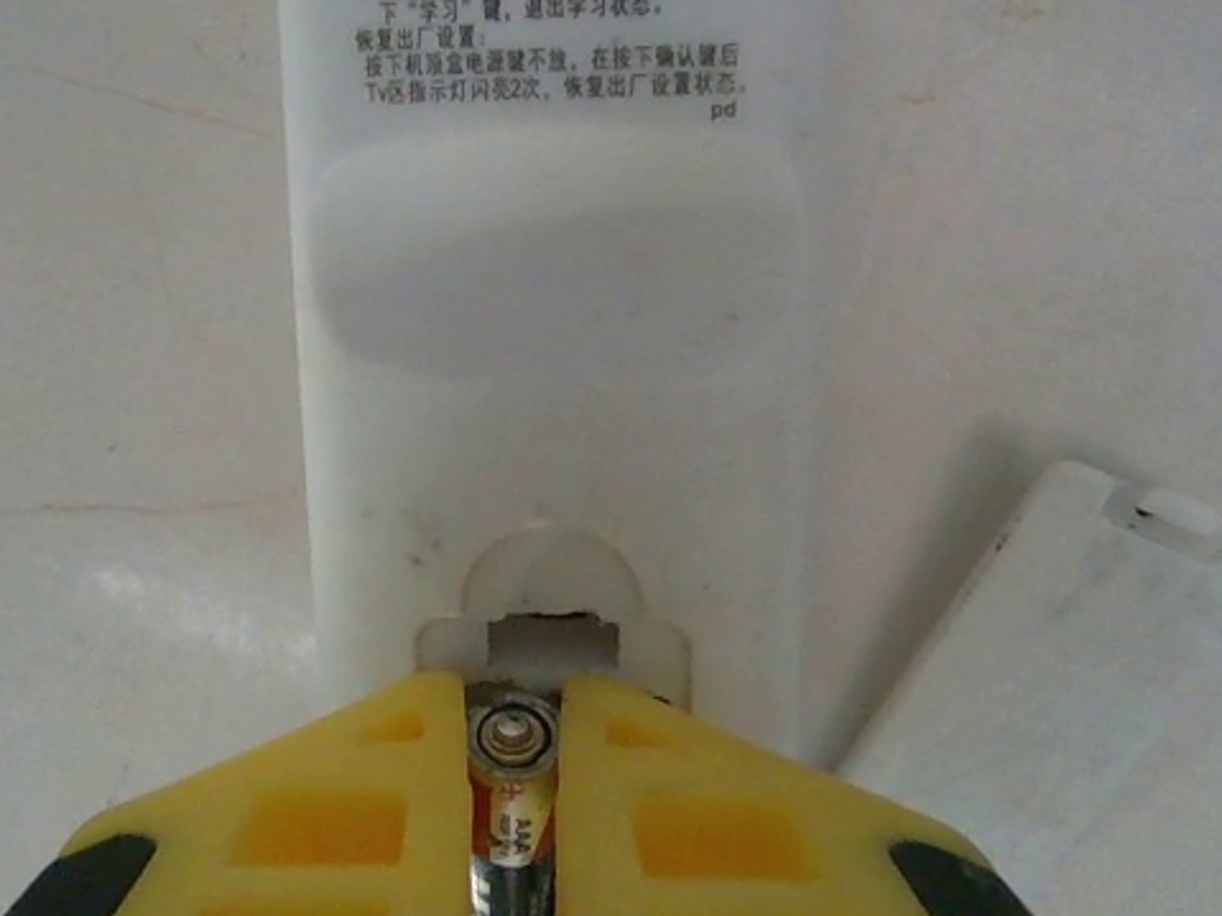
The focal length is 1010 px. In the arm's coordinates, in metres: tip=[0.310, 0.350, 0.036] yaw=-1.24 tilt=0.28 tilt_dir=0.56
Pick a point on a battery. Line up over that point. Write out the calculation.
Battery: at (511, 871)
Spot straight below the gripper: (530, 639)
Error right in the picture ≈ -0.001 m
Error up in the picture ≈ -0.011 m
Picture right, in the arm's axes = (cos(yaw), sin(yaw)) = (cos(-1.24), sin(-1.24)) = (0.325, -0.946)
Picture up, in the arm's axes = (-sin(yaw), cos(yaw)) = (0.946, 0.325)
Move = error right × picture right + error up × picture up = -0.001 × (0.325, -0.946) + (-0.011) × (0.946, 0.325) = (-0.011, -0.003) m
New position = tip + move = (0.310, 0.350) + (-0.011, -0.003) = (0.299, 0.347) m
Distance to move = √((-0.011)² + (-0.003)²) = 0.011 m
Already lined up (within 0.02 m)? 0.011 < 0.02, so yes
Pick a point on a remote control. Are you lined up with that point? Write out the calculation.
Remote control: at (549, 271)
Spot straight below the gripper: (530, 639)
Error right in the picture ≈ 0.002 m
Error up in the picture ≈ 0.044 m
Picture right, in the arm's axes = (cos(yaw), sin(yaw)) = (cos(-1.24), sin(-1.24)) = (0.325, -0.946)
Picture up, in the arm's axes = (-sin(yaw), cos(yaw)) = (0.946, 0.325)
Move = error right × picture right + error up × picture up = 0.002 × (0.325, -0.946) + 0.044 × (0.946, 0.325) = (0.042, 0.012) m
New position = tip + move = (0.310, 0.350) + (0.042, 0.012) = (0.352, 0.362) m
Distance to move = √(0.042² + 0.012²) = 0.044 m
Lined up (within 0.02 m)? 0.044 ≥ 0.02, so no
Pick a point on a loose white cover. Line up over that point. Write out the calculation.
Loose white cover: at (1047, 641)
Spot straight below the gripper: (530, 639)
Error right in the picture ≈ 0.053 m
Error up in the picture ≈ 0.005 m
Picture right, in the arm's axes = (cos(yaw), sin(yaw)) = (cos(-1.24), sin(-1.24)) = (0.325, -0.946)
Picture up, in the arm's axes = (-sin(yaw), cos(yaw)) = (0.946, 0.325)
Move = error right × picture right + error up × picture up = 0.053 × (0.325, -0.946) + 0.005 × (0.946, 0.325) = (0.022, -0.049) m
New position = tip + move = (0.310, 0.350) + (0.022, -0.049) = (0.332, 0.301) m
Distance to move = √(0.022² + (-0.049)²) = 0.054 m
Already lined up (within 0.02 m)? 0.054 ≥ 0.02, so no
